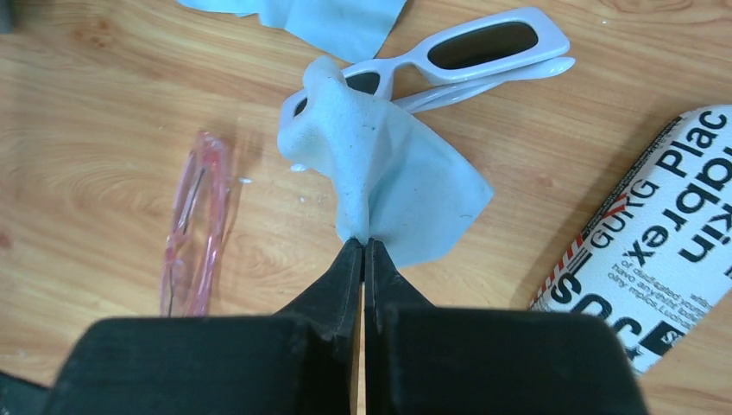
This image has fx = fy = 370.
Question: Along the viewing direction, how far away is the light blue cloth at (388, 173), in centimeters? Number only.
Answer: 14

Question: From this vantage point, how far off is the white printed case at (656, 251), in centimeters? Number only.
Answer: 17

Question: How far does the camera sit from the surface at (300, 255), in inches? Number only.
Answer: 9

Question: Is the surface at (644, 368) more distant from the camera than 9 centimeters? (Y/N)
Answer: Y

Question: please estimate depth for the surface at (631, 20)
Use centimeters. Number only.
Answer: 18

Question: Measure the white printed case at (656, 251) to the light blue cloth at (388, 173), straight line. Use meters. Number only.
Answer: 0.14

